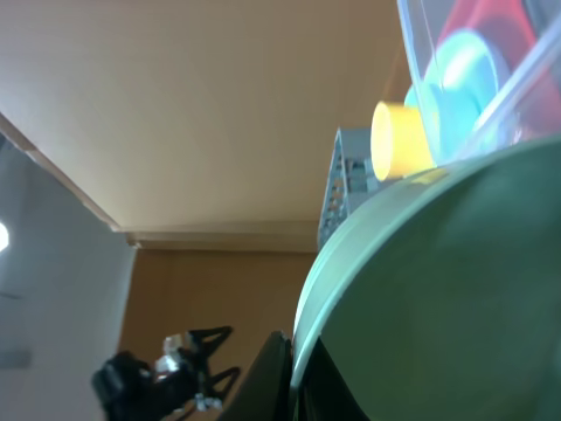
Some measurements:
<question>Give me the range from the camera to the spot at pixel (104,199). Roughly is fine. Use a full sentence.</question>
<answer>The spot at pixel (104,199) appears at a camera distance of 1.14m.</answer>
<question>Which is farther from the spot the photo was taken from, the spot at pixel (422,243) or the spot at pixel (89,20)? Use a full sentence.</question>
<answer>Of the spot at pixel (422,243) and the spot at pixel (89,20), the one farther from the camera is the spot at pixel (89,20).</answer>
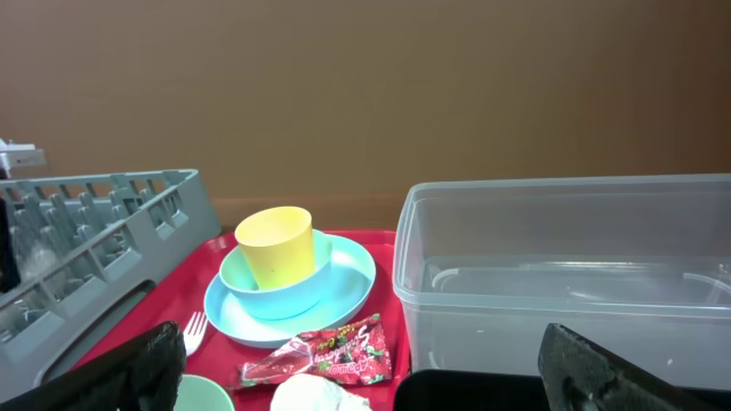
<question>Give me the range from the camera to the spot at pixel (102,289). Roughly is fine. Use a full sentence.</question>
<answer>The spot at pixel (102,289) appears at a camera distance of 0.37m.</answer>
<question>Which is farther from the spot the photo was taken from, the spot at pixel (161,49) or the spot at pixel (480,276)? Use a full sentence.</question>
<answer>Of the spot at pixel (161,49) and the spot at pixel (480,276), the one farther from the camera is the spot at pixel (161,49).</answer>
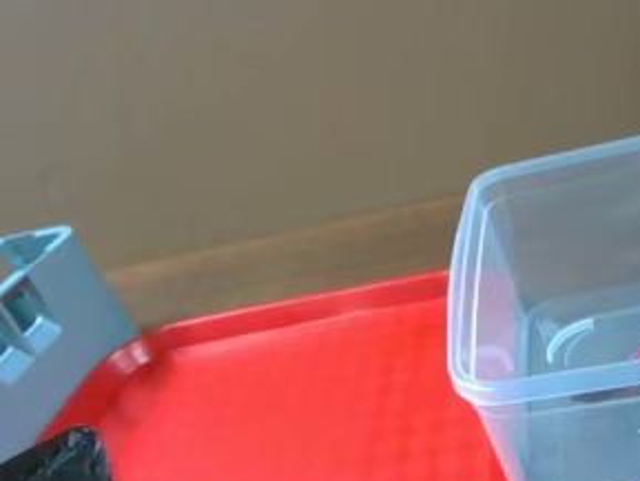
<question>Give me the range from the camera to the spot at pixel (585,258). Roughly is fine. Use a full sentence.</question>
<answer>The spot at pixel (585,258) appears at a camera distance of 0.39m.</answer>
<question>Which is farther from the spot the photo was taken from, the spot at pixel (610,324) or the spot at pixel (244,149)? Use a full sentence.</question>
<answer>Of the spot at pixel (610,324) and the spot at pixel (244,149), the one farther from the camera is the spot at pixel (244,149).</answer>
